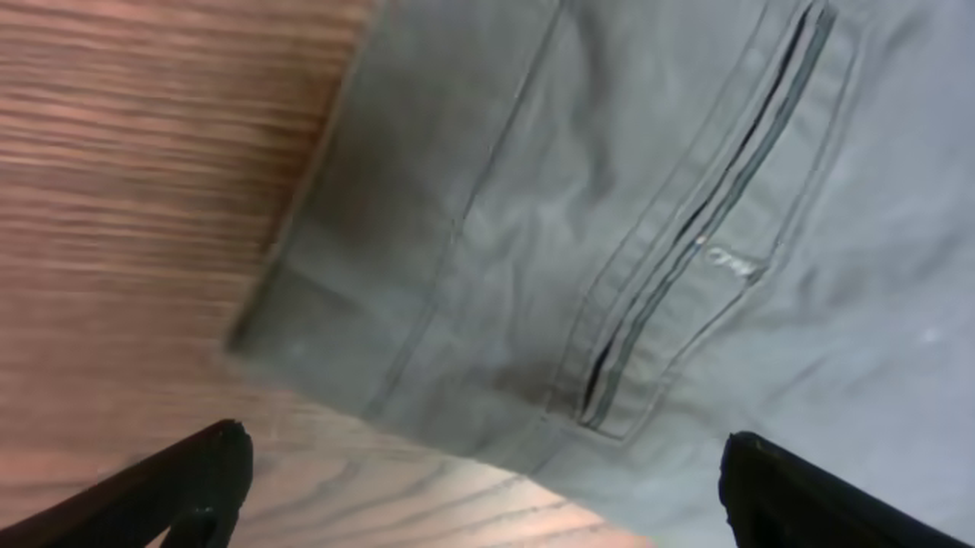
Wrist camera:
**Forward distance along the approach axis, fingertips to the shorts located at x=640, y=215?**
70 mm

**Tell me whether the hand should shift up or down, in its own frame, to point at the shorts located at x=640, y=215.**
up

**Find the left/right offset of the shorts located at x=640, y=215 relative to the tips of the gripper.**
right 46 mm

